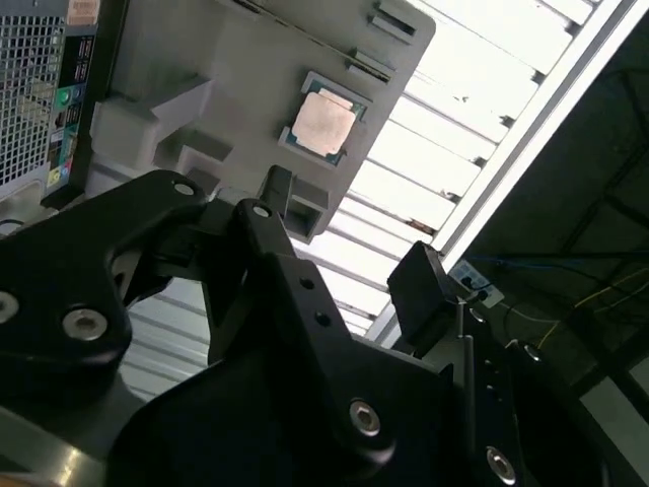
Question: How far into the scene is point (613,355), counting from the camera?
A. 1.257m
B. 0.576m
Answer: A.

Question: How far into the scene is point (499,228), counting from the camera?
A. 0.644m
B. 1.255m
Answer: B.

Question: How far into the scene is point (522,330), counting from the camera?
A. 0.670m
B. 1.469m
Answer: B.

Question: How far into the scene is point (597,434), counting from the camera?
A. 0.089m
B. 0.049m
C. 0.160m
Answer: A.

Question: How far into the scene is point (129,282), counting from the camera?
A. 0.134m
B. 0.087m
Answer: B.

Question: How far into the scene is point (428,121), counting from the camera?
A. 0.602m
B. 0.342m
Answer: B.

